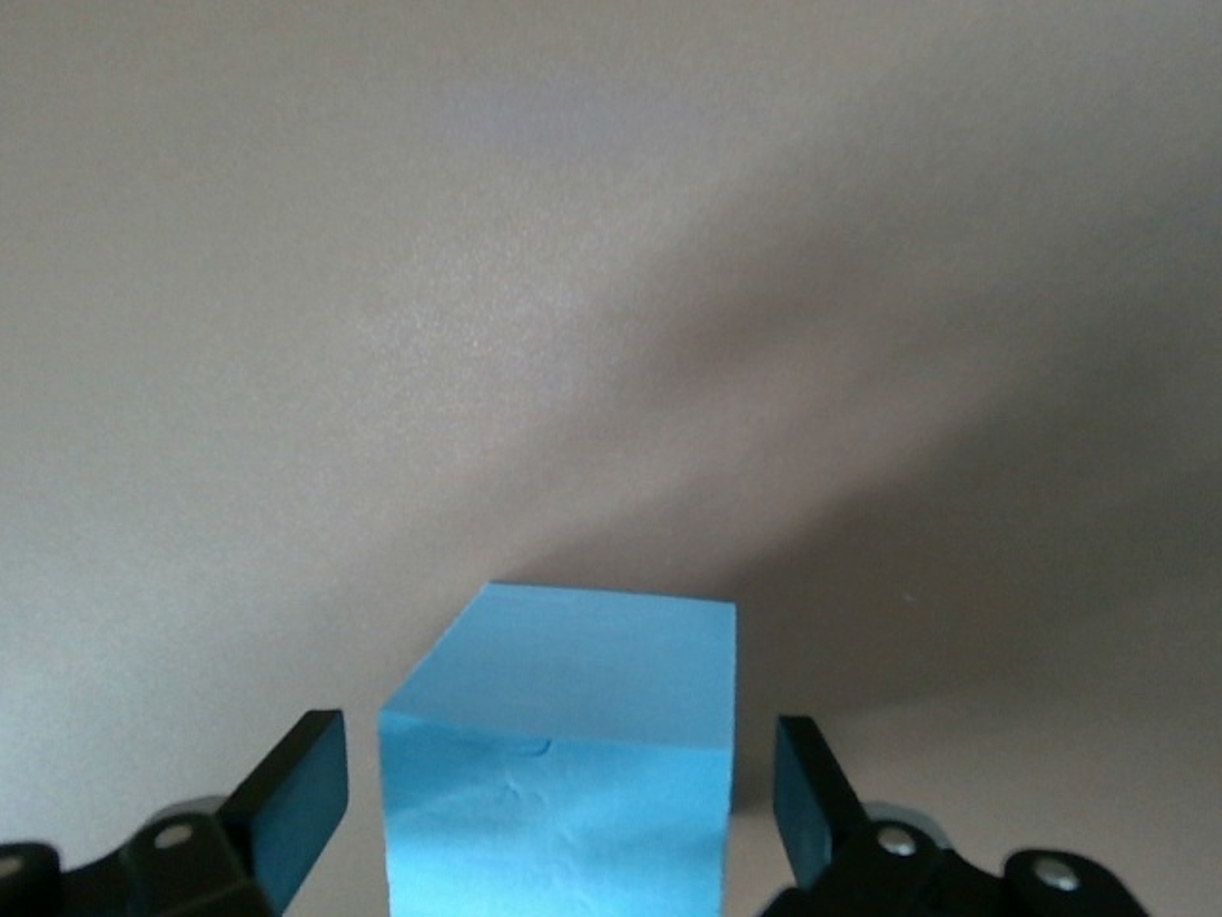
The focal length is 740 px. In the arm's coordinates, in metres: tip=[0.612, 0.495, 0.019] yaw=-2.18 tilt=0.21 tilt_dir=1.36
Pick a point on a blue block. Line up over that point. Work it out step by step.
Blue block: pixel (558, 776)
Where the gripper would land: (567, 730)
Gap right in the image ≈ 0.009 m
Gap up in the image ≈ 0.016 m (as if seen from straight overhead; perspective puts the point's pixel below the landing spot)
Image right, in the arm's axes = (cos(yaw), sin(yaw)) = (cos(-2.18), sin(-2.18)) = (-0.572, -0.820)
Image up, in the arm's axes = (-sin(yaw), cos(yaw)) = (0.820, -0.572)
Move = gap right × image right + gap up × image up = 0.009 × (-0.572, -0.820) + 0.016 × (0.820, -0.572) = (0.008, -0.017) m
Goal = tip + move = (0.612, 0.495) + (0.008, -0.017) = (0.620, 0.478) m
Distance to move = √(0.008² + (-0.017)²) = 0.019 m
Lined up already (within 0.02 m)? 0.019 < 0.02, so yes
